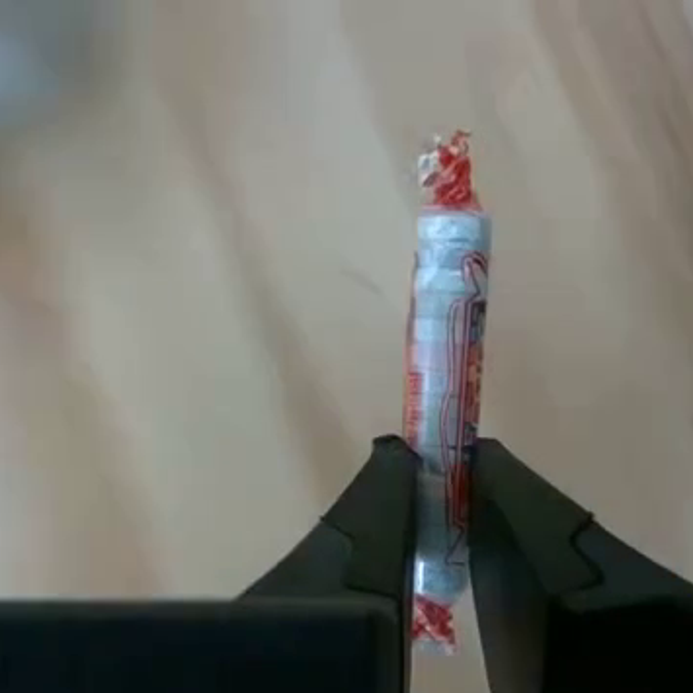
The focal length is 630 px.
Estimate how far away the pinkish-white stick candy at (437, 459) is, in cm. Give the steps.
True size ≈ 8.0 cm
Edges: (427, 644), (457, 133)
Size in pixels = sqrt((457 - 427)^2 + (644 - 133)^2) = 512 px
Depth = focal length * true size / size in pixels = 630 * 8.0 / 512 = 9.8 cm
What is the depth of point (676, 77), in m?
0.15
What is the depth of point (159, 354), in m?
0.16
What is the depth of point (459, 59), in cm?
15.3
